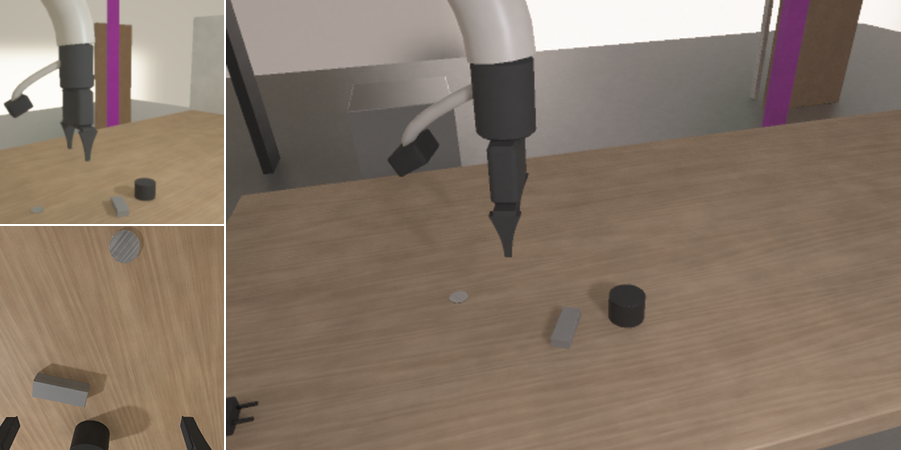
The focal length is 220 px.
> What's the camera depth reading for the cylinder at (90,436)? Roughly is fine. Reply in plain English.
The depth of the cylinder at (90,436) is 0.24 m.
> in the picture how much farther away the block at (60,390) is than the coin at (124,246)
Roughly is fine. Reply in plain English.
The range offset of the block at (60,390) beyond the coin at (124,246) is 0.05 m.
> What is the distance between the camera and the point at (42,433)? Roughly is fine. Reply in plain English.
In this image, the depth of the point at (42,433) is roughly 0.27 m.
